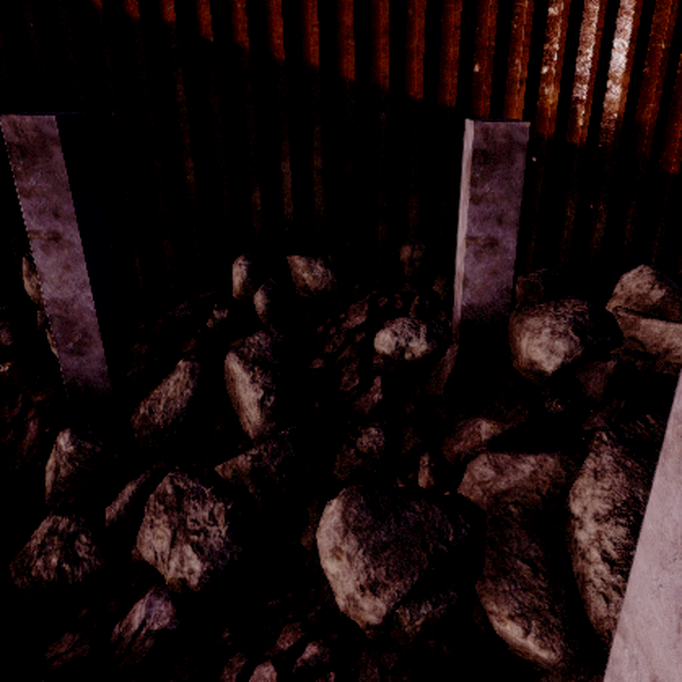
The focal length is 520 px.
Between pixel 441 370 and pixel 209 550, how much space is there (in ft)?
10.5

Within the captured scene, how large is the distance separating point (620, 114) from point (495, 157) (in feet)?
11.1

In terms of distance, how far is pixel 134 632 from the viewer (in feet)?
15.5

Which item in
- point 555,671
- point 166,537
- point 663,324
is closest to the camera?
point 555,671

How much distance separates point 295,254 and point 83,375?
10.5 ft

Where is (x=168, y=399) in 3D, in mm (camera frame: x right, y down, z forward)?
(-2067, 673, 6619)

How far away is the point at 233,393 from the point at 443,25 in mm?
5830

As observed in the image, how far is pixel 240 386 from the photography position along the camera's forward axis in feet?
20.7

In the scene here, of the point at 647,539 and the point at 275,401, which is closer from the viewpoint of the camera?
the point at 647,539

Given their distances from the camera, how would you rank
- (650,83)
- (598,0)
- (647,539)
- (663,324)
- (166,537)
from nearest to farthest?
1. (647,539)
2. (166,537)
3. (663,324)
4. (598,0)
5. (650,83)

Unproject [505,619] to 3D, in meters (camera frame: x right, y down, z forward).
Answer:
(1.22, 2.02, 3.91)

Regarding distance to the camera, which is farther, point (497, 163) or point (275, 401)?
point (275, 401)

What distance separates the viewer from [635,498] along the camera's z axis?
3.60 meters

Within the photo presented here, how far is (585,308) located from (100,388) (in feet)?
19.7

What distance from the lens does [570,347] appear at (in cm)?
513

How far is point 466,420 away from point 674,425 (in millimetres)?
4254

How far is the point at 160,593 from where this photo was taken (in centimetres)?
482

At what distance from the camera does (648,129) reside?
7.20 meters

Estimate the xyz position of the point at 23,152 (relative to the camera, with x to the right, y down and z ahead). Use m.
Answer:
(-3.41, -2.07, 5.79)

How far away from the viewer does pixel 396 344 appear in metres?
6.29

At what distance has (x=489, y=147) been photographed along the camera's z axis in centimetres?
531

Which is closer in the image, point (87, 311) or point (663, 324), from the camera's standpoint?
point (663, 324)

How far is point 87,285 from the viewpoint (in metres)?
6.44
